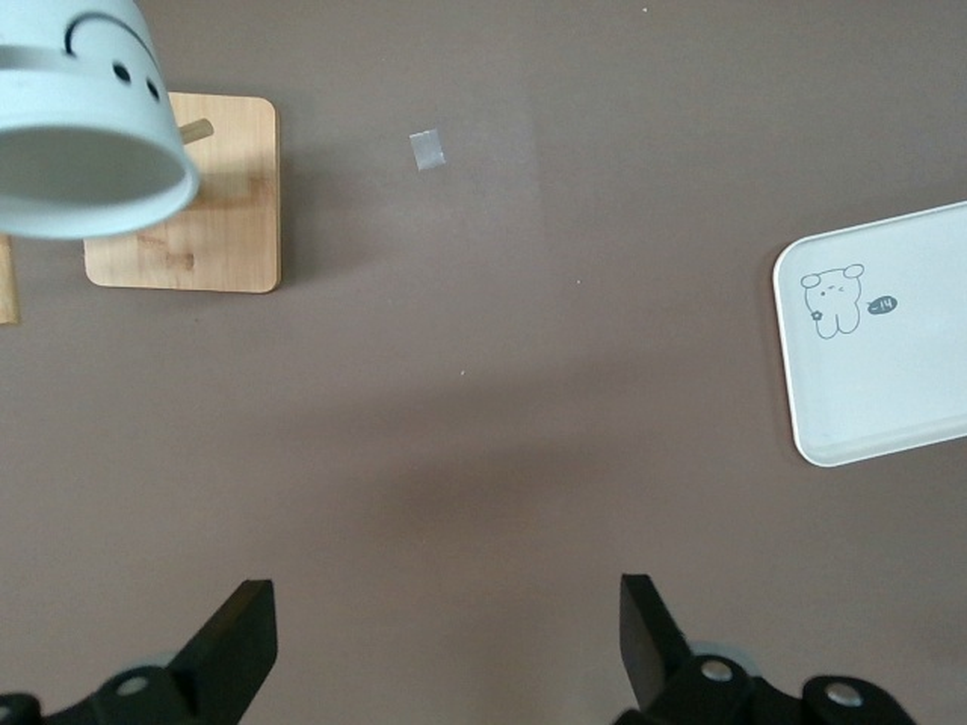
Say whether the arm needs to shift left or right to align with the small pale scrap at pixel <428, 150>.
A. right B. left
B
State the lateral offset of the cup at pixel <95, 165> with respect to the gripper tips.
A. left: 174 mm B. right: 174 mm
A
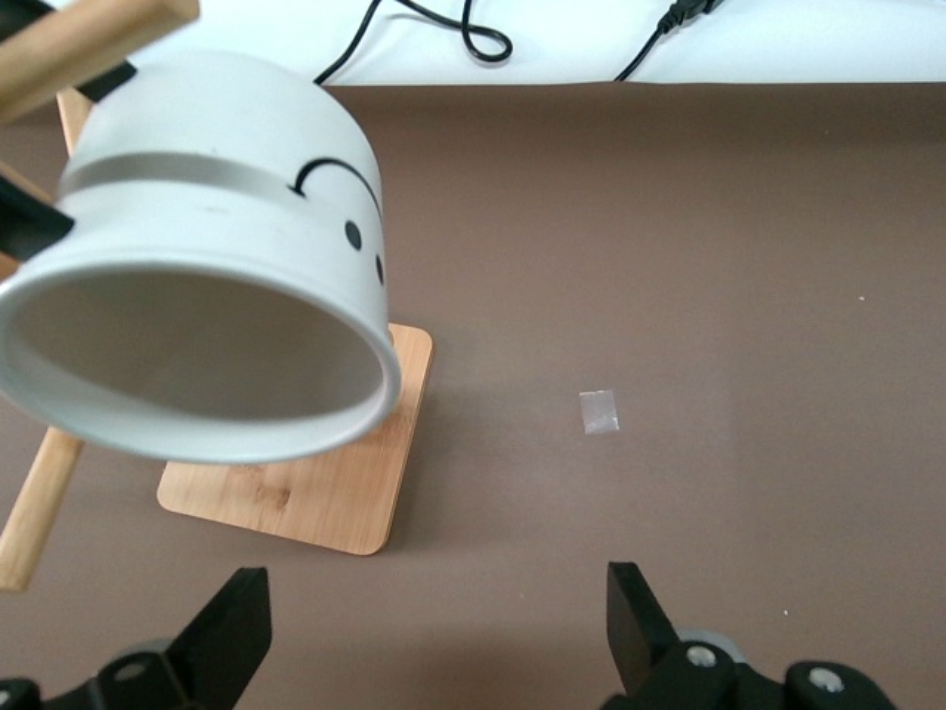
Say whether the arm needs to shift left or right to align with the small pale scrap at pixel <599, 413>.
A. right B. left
A
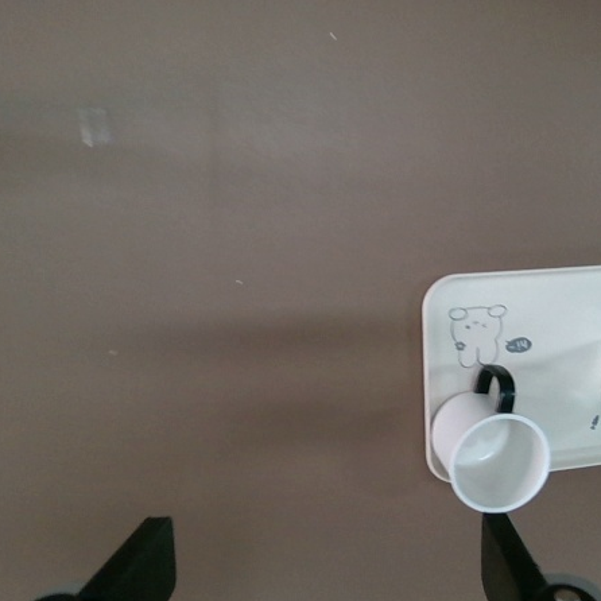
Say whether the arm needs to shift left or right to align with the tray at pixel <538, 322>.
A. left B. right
B
